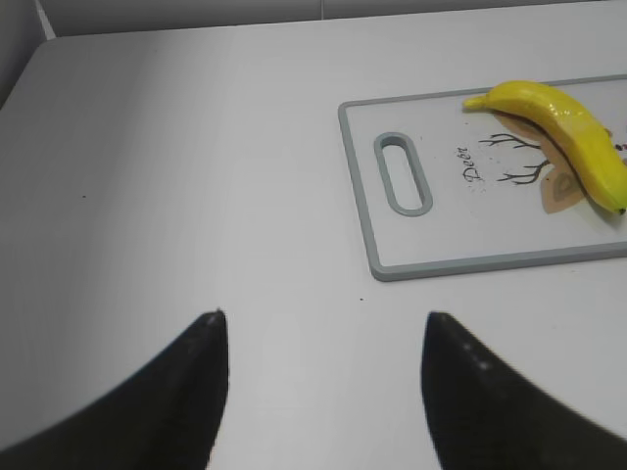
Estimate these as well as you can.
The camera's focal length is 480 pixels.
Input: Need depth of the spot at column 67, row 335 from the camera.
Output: Roughly 0.372 m.
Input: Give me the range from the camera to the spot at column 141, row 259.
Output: 0.415 m, roughly.
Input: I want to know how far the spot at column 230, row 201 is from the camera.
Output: It's roughly 0.453 m from the lens.
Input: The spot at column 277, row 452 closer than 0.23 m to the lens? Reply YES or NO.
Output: NO.
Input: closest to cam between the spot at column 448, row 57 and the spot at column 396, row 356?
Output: the spot at column 396, row 356
